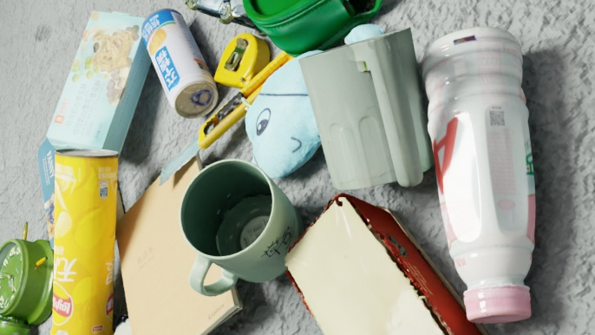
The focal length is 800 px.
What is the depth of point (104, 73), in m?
0.911
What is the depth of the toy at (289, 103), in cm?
69.8
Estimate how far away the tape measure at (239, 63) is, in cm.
80.5
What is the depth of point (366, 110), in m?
0.536
